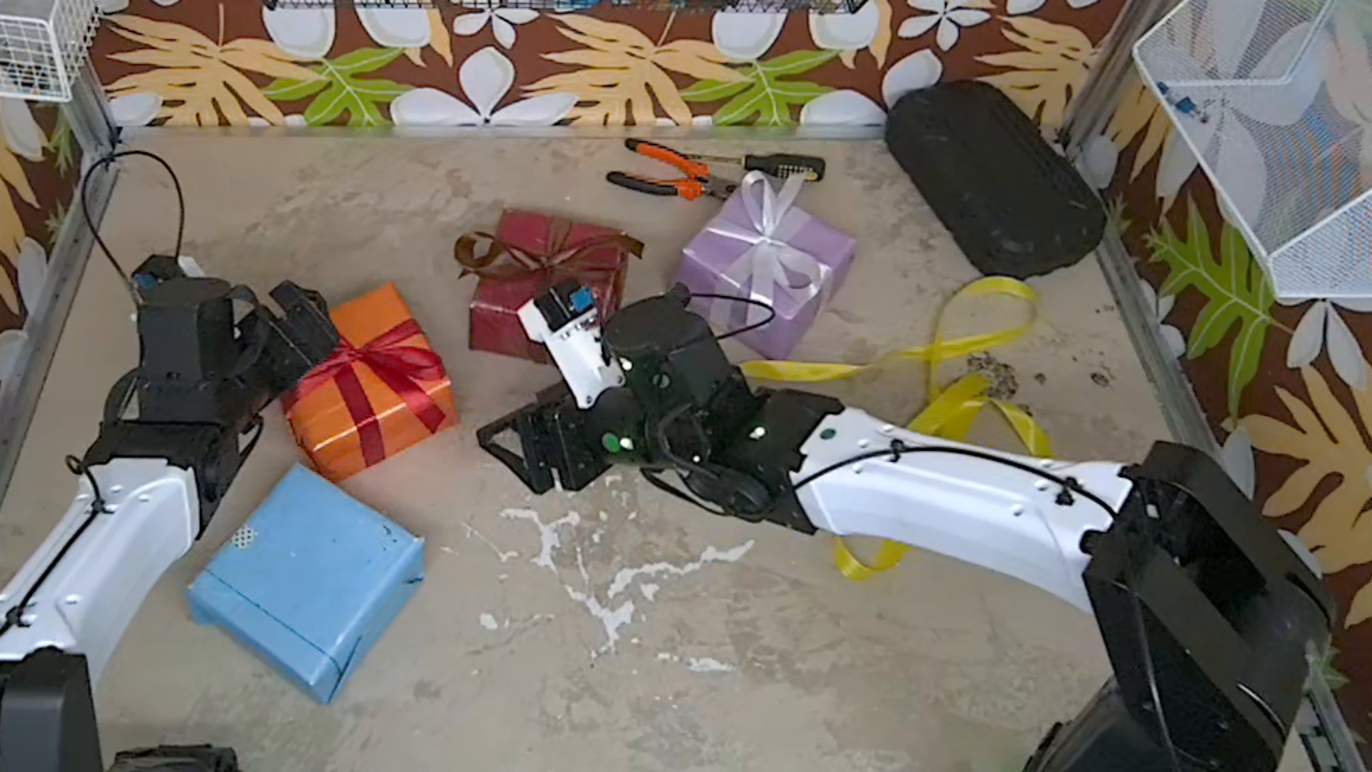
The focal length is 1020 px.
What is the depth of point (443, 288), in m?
1.090
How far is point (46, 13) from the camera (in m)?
0.771
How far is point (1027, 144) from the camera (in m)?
1.140
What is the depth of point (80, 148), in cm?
124.1
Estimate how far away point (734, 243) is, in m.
1.024
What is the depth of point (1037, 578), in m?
0.508
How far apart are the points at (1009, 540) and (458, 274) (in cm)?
61.4
